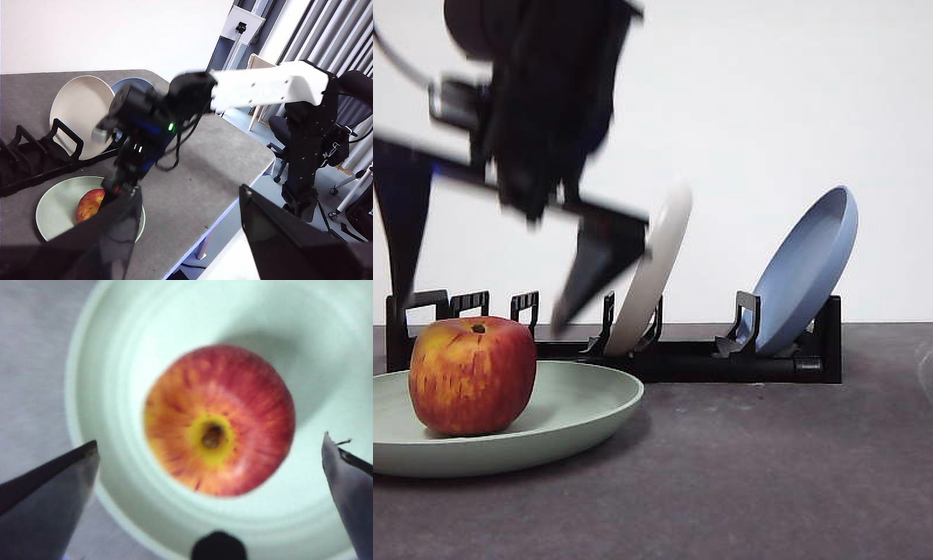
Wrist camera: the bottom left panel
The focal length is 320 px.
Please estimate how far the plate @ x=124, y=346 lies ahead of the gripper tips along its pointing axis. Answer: 8.4 cm.
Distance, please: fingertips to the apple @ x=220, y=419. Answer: 1.4 cm.
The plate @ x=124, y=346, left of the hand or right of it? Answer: Left.
